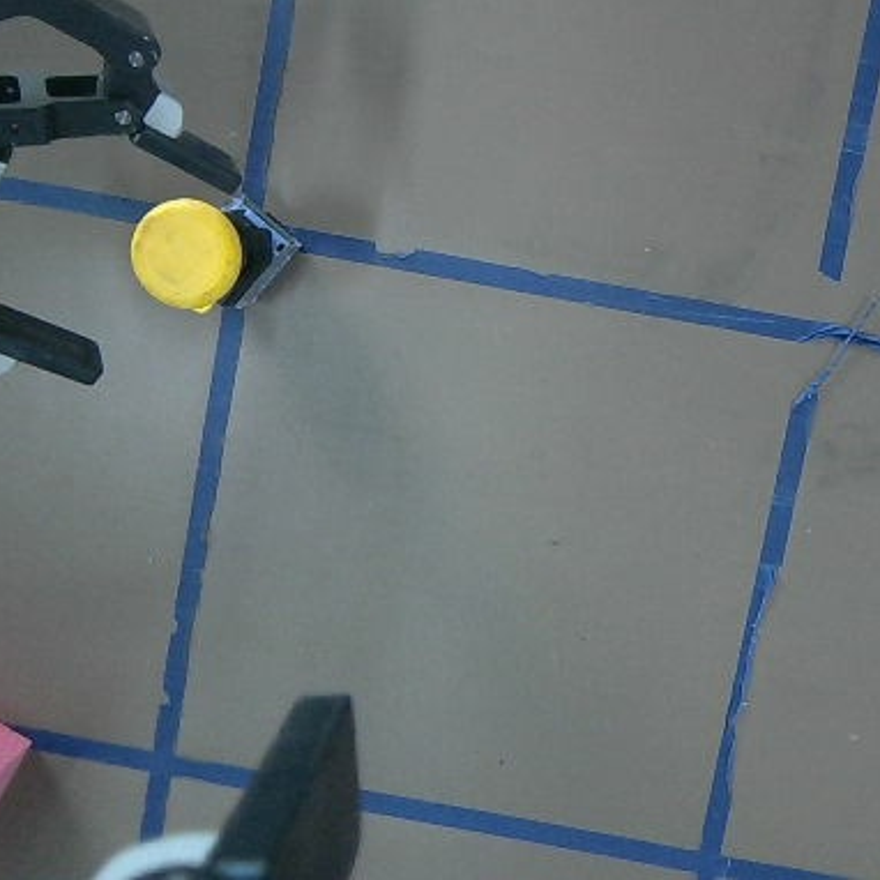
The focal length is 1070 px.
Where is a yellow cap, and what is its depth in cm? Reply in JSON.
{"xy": [187, 245], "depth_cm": 37.9}
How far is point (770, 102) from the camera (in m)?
0.441
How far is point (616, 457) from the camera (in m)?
0.450
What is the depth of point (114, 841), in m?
0.462
